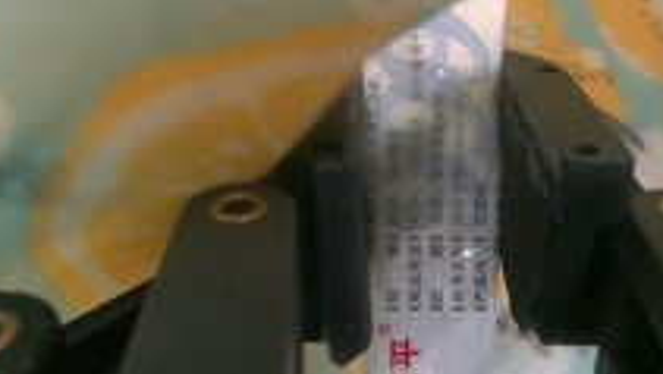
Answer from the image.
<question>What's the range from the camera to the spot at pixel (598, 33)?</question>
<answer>Around 181 mm</answer>
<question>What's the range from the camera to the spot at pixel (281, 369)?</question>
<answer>Around 59 mm</answer>
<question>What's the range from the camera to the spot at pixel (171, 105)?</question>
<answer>Around 84 mm</answer>
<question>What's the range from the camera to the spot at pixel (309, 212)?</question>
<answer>Around 90 mm</answer>
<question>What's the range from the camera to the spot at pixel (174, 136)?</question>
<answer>Around 87 mm</answer>
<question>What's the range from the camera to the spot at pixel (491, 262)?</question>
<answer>Around 102 mm</answer>
